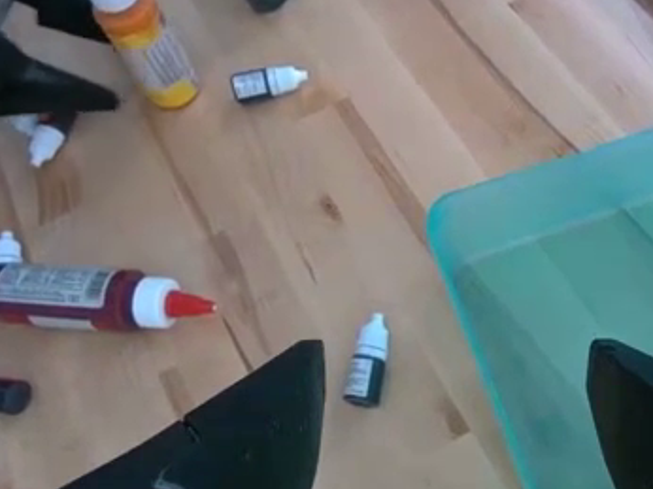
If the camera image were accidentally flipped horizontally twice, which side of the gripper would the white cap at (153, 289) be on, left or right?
Left
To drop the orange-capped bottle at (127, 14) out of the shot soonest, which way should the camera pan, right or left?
Right
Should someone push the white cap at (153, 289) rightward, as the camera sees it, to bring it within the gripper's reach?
Yes
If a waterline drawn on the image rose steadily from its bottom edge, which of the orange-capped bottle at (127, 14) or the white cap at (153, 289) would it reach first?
The white cap
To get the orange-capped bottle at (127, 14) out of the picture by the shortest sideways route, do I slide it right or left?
Left
